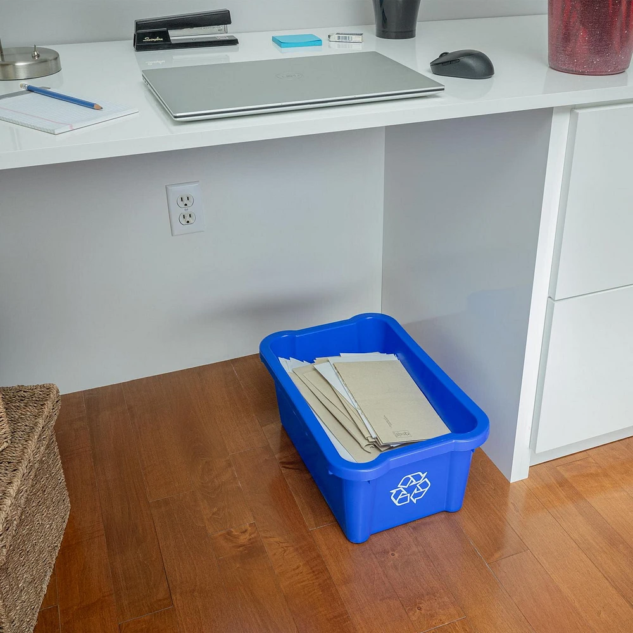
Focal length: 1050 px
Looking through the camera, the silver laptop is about 1.4 meters away.
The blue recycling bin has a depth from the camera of 1.5 meters.
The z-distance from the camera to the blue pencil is 1.4 meters.
